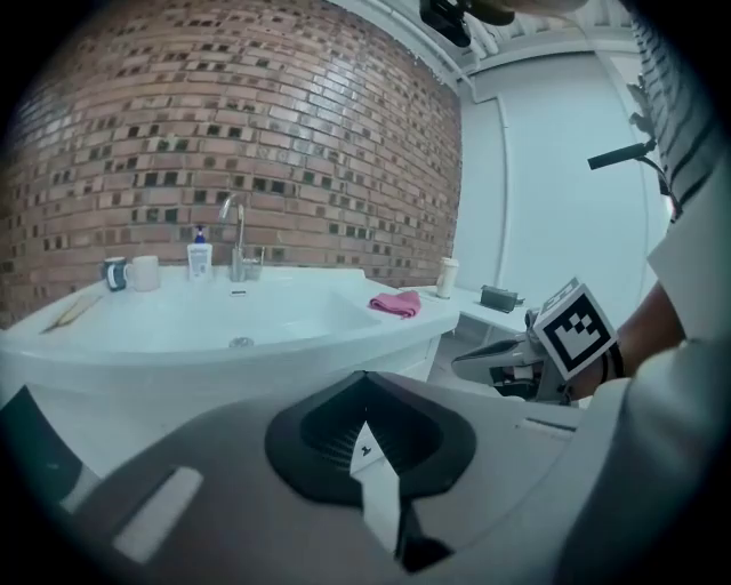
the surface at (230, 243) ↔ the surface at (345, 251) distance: 18.0 inches.
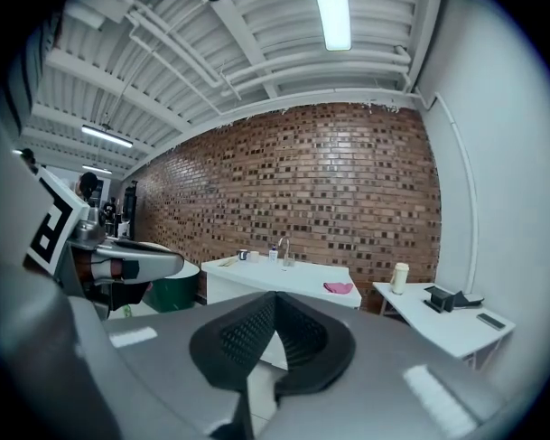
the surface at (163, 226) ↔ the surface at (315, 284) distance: 92.4 inches.
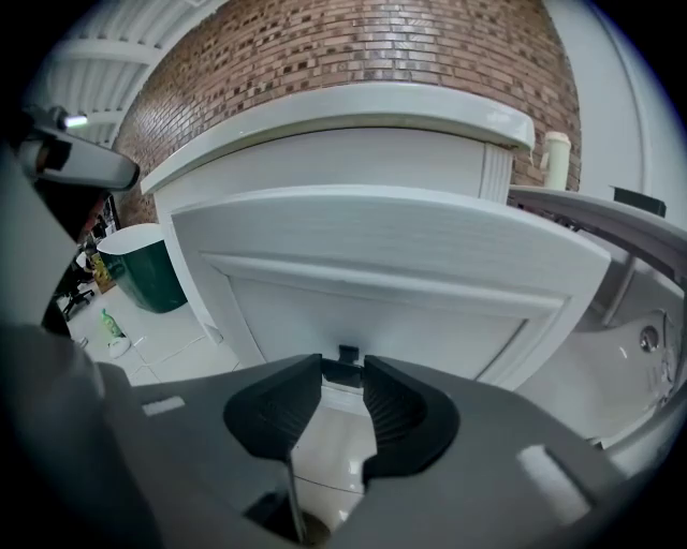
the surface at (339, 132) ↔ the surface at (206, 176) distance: 12.3 inches.
